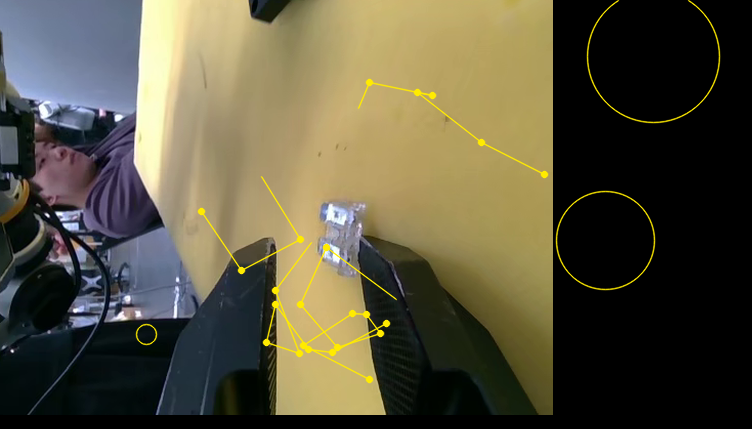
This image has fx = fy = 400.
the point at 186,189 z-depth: 10 inches.
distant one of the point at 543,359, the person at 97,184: The person at 97,184.
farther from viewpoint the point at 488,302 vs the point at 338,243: The point at 338,243.
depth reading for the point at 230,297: 3 inches.
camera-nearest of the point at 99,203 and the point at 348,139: The point at 348,139.
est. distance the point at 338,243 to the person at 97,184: 43 inches.
